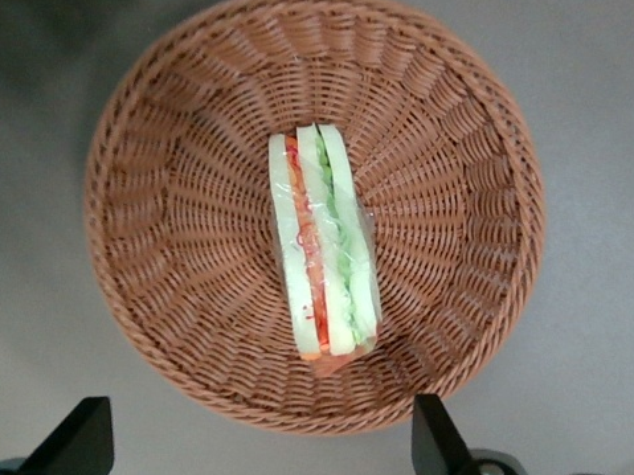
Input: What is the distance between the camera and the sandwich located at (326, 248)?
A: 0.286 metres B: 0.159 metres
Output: A: 0.286 metres
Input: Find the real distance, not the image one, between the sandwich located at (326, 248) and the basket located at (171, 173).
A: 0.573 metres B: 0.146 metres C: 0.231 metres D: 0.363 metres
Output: B: 0.146 metres
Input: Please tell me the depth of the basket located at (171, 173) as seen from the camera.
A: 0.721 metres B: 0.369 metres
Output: B: 0.369 metres
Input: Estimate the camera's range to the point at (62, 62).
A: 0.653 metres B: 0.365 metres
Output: B: 0.365 metres
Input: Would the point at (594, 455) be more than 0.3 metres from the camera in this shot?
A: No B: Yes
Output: B: Yes
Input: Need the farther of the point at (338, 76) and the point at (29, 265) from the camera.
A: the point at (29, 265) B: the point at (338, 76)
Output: A: the point at (29, 265)
